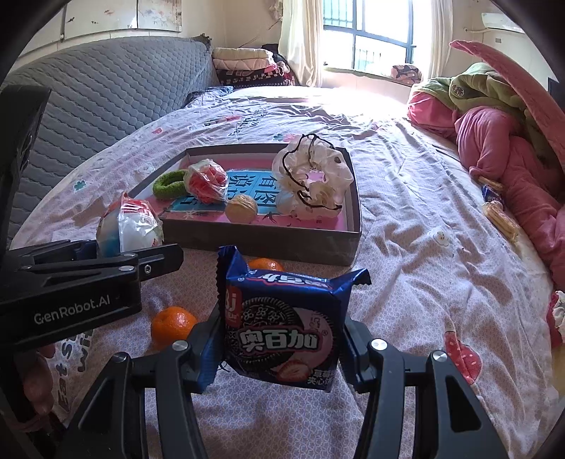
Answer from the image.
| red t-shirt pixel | no red t-shirt visible |
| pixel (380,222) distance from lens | 22.8 cm |
